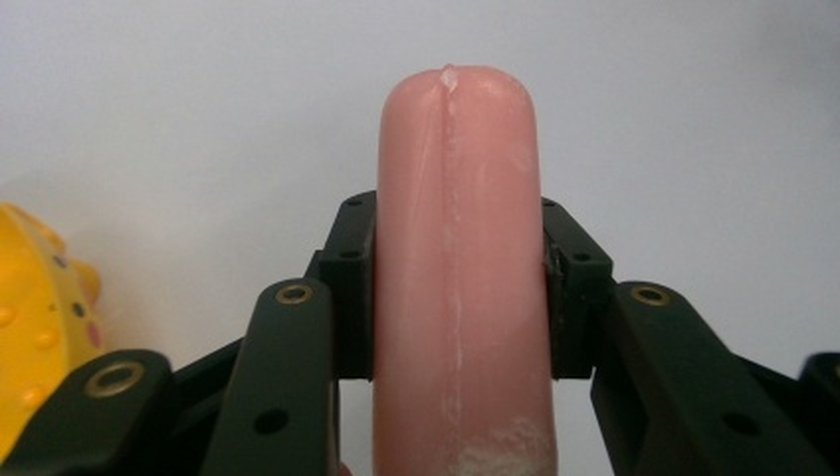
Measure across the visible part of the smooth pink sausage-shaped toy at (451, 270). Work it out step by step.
Real size ~ 3.2 cm
Opposite edges: (375, 270), (541, 270)
Size in pixels = 541 - 375 = 166 px
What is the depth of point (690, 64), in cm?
27.3
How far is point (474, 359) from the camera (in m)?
0.074
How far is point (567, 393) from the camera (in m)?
0.193
